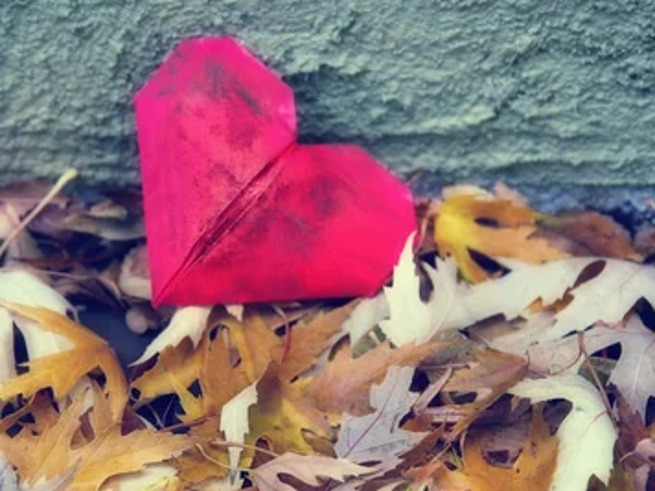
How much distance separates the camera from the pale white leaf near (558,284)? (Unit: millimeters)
It's 579 mm away.
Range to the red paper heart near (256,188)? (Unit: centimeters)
Looks like 56.2 cm.
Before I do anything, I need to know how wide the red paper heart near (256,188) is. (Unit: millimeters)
Approximately 130 mm.
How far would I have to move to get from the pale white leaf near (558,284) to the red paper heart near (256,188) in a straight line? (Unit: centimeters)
That's roughly 13.5 cm.
